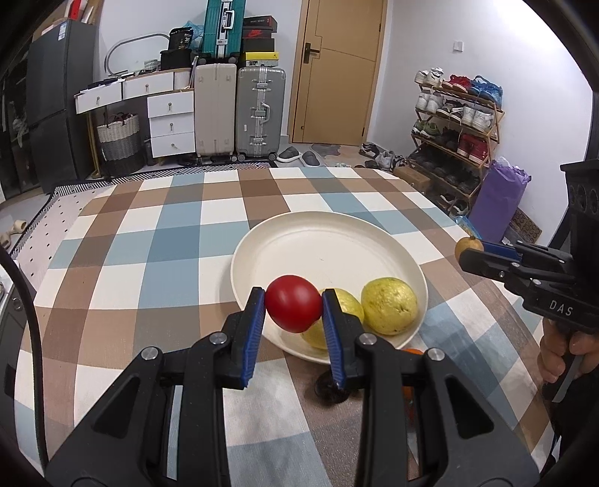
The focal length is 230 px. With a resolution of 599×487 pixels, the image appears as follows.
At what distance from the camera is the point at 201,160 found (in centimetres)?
197.9

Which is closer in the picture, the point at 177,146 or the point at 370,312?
the point at 370,312

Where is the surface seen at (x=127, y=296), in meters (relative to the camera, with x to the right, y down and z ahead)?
(-0.208, 0.077, 0.226)

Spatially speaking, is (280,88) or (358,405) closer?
(358,405)

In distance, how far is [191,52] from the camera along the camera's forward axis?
1.337m

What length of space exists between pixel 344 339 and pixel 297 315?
36 mm

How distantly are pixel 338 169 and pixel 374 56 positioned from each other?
280.5 centimetres

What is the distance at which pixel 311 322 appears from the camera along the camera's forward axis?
0.114 m

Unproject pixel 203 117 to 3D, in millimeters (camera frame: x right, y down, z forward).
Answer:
(-793, -1046, 1737)

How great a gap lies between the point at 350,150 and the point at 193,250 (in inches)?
112.15

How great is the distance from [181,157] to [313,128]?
5.473 feet

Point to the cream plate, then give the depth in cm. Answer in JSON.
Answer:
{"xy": [325, 247], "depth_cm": 33.3}

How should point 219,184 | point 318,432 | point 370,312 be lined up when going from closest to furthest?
point 318,432
point 370,312
point 219,184

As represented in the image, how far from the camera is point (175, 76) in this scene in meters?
1.430

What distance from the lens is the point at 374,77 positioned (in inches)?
93.77

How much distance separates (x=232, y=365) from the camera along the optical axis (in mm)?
67

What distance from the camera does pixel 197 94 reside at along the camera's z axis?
158.6cm

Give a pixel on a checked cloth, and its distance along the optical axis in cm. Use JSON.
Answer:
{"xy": [149, 244], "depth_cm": 30.6}

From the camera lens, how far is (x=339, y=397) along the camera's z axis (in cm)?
15.8

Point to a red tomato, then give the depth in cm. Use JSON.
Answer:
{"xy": [293, 307], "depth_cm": 11.1}
